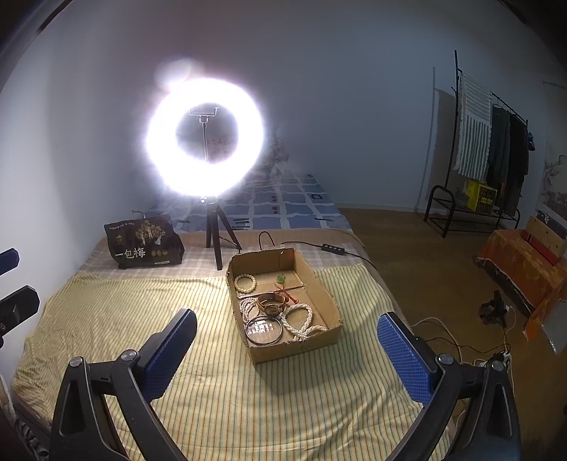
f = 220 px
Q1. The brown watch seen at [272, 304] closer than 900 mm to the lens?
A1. Yes

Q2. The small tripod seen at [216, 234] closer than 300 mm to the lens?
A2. No

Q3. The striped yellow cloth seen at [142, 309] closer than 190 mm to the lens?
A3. No

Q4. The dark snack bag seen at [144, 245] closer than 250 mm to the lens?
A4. No

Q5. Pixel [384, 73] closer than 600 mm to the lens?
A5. No

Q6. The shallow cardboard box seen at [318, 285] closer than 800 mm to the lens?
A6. Yes

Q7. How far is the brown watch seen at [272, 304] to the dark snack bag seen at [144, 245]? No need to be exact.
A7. 413 mm

